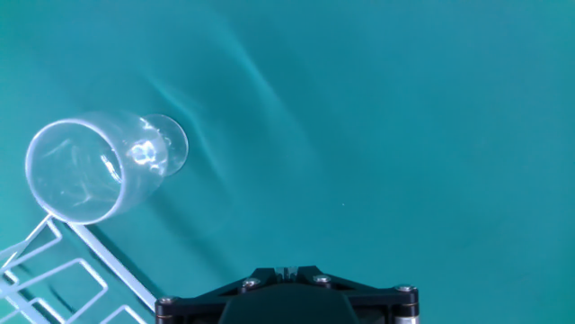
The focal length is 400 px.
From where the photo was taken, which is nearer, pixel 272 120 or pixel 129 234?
pixel 272 120

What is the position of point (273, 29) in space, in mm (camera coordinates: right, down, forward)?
(-17, -132, 388)

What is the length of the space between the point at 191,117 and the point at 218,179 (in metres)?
0.070

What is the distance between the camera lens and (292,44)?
0.389 m

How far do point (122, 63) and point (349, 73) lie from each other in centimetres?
22.9

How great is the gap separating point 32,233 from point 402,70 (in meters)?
0.438

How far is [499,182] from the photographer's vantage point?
1.274 ft

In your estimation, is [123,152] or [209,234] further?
[209,234]

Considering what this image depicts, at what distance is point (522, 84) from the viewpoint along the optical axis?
0.368m

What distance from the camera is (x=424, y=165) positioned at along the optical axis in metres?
0.395

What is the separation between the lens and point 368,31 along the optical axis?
1.237 feet

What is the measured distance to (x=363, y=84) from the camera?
387mm

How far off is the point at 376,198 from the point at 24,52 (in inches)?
15.61

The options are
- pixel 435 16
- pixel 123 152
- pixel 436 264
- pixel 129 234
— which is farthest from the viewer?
pixel 129 234

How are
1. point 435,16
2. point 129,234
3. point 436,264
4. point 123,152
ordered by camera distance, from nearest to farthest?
point 123,152, point 435,16, point 436,264, point 129,234

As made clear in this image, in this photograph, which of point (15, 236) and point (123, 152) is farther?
point (15, 236)

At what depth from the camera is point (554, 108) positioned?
36.8cm

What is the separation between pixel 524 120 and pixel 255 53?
25.8 centimetres

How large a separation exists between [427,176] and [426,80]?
92 millimetres

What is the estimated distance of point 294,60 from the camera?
1.285 feet

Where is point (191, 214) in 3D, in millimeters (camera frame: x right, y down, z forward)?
(-107, 51, 438)

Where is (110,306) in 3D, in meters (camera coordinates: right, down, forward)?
(-0.210, 0.161, 0.472)

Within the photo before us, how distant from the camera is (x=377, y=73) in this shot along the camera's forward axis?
0.383 meters
